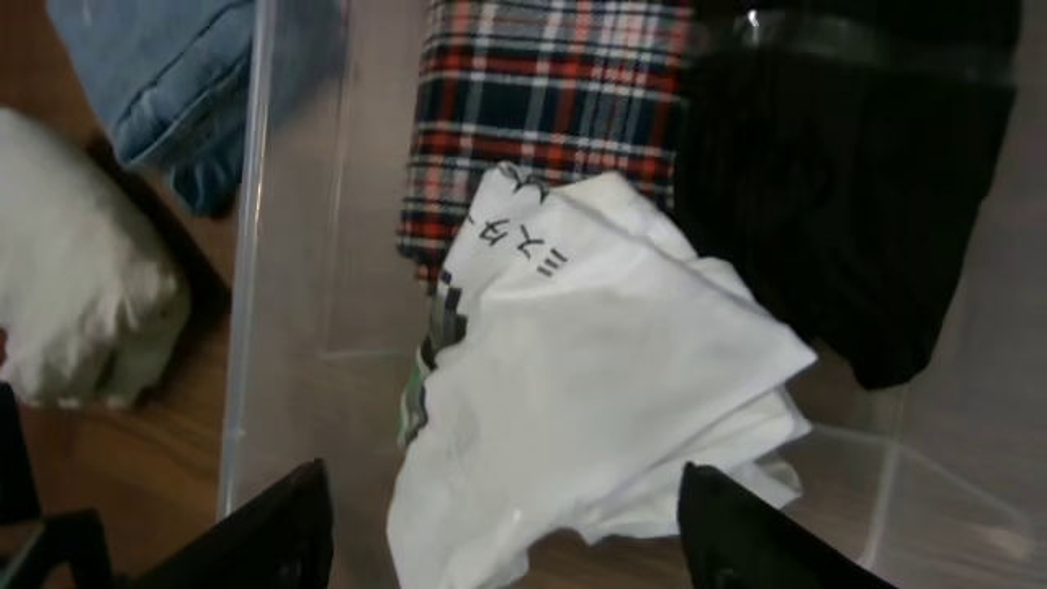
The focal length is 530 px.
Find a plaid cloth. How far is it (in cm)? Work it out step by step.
Pixel: (550, 80)
Endpoints: (413, 142), (674, 142)
Span in the image = 674 − 413 = 261 px
Real span ≈ 11.8 cm
Distance = focal length × real span / span in the image = 530 × 11.8 / 261 = 24.0 cm
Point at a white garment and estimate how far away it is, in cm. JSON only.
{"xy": [92, 285], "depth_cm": 33.9}
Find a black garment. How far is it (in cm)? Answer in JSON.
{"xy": [838, 152], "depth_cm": 17.4}
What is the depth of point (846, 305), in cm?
18.9
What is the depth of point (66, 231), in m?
0.348
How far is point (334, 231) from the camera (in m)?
0.349
